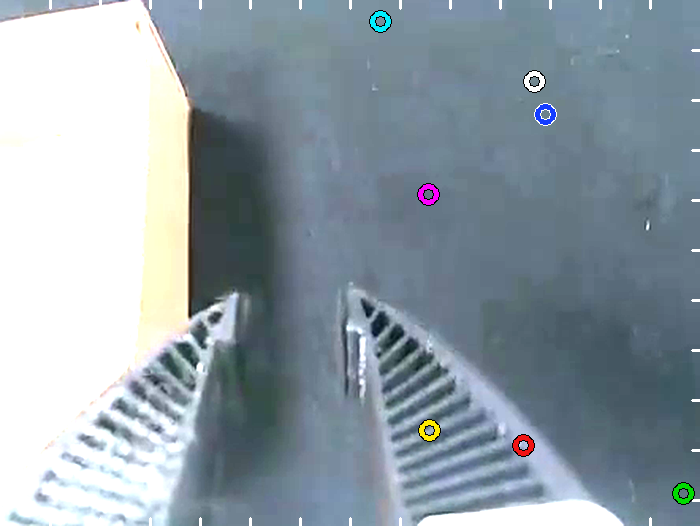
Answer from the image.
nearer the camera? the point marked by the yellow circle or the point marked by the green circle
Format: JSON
{"answer": "point marked by the yellow circle"}

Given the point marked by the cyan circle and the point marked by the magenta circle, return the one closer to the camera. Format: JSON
{"answer": "point marked by the magenta circle"}

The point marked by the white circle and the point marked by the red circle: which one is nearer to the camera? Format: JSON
{"answer": "point marked by the red circle"}

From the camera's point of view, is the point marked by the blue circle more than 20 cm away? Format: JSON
{"answer": true}

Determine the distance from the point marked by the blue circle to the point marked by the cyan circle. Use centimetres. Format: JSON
{"answer_cm": 8}

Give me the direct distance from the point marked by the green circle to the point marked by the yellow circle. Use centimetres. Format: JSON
{"answer_cm": 12}

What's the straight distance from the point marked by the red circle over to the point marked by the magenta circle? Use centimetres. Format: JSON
{"answer_cm": 15}

